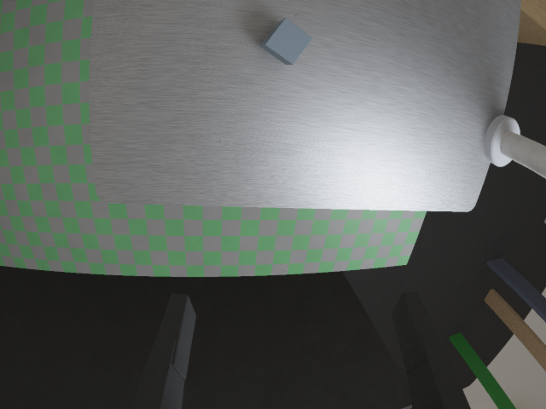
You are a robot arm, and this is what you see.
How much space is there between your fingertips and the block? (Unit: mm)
248 millimeters

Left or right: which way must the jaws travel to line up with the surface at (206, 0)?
Left

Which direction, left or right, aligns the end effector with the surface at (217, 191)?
Left

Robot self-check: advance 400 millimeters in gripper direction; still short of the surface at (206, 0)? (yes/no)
No

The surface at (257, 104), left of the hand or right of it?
Left

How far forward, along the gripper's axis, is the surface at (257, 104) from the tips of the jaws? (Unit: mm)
256 millimeters

